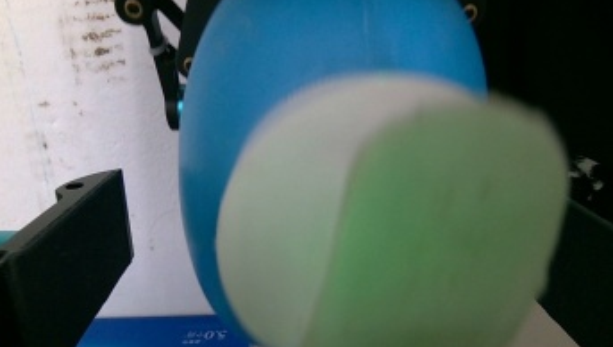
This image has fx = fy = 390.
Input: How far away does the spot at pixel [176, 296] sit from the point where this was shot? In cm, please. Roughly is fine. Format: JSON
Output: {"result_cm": 32}
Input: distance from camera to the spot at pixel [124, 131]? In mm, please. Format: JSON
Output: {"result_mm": 289}
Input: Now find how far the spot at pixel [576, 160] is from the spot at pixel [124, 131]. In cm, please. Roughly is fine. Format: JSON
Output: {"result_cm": 40}
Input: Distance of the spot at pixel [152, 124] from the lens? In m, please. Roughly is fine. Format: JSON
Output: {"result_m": 0.29}
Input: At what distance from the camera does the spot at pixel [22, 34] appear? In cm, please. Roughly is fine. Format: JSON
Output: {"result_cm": 27}
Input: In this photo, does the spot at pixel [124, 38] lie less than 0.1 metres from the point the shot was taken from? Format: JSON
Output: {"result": false}
